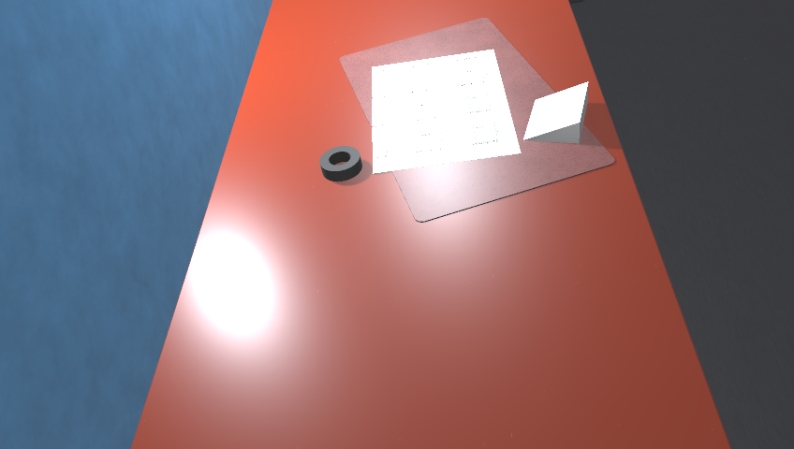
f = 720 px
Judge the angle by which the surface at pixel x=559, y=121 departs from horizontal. 25 deg.
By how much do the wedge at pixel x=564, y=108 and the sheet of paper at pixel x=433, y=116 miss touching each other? 0.8 centimeters.
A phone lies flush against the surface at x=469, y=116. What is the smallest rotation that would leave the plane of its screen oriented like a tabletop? 0 deg.
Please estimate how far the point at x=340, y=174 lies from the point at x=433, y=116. 18.9 centimeters.
